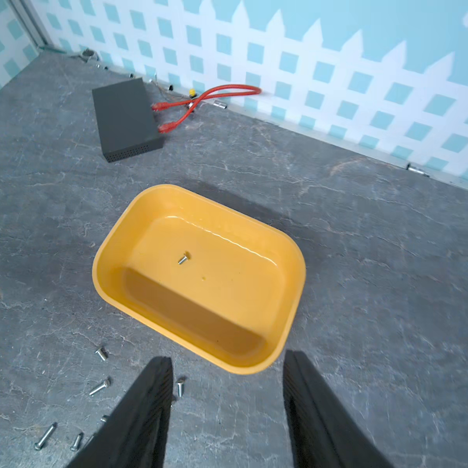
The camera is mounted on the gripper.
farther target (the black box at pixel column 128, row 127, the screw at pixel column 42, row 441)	the black box
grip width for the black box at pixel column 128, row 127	10.2 centimeters
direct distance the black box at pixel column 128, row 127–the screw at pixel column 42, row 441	43.3 centimeters
